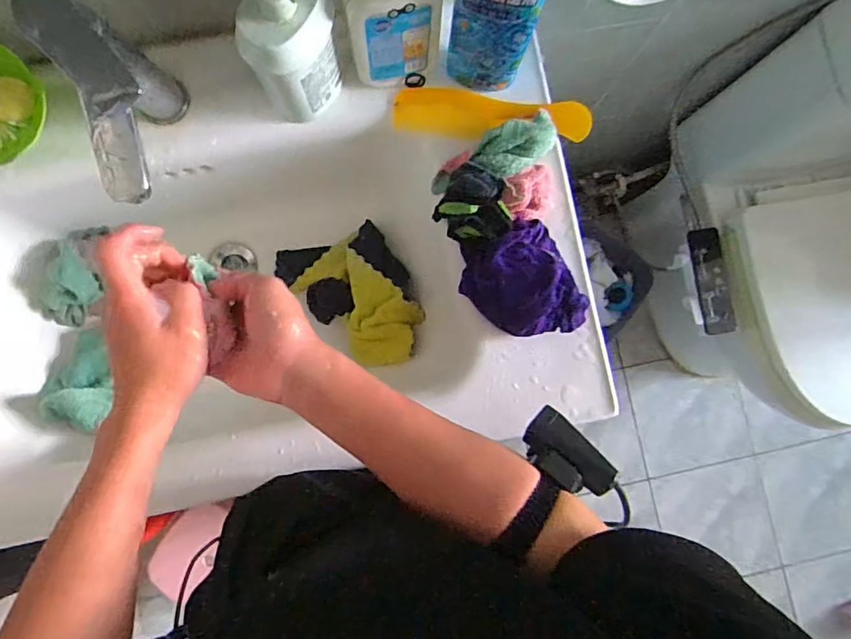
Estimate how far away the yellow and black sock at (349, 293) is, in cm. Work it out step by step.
Edges: (305, 248), (407, 360)
Physical span: about 18.5 cm
Apparent span = sqrt((407 - 305)^2 + (360 - 248)^2) = 151 px
Focal length: about 500 px
Depth = focal length * physical span / apparent span = 500 * 18.5 / 151 = 61.3 cm
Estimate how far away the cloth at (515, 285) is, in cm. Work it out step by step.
Edges: (460, 293), (583, 293)
Physical span: about 12.2 cm
Apparent span = 583 - 460 = 123 px
Depth = focal length * physical span / apparent span = 500 * 12.2 / 123 = 49.6 cm
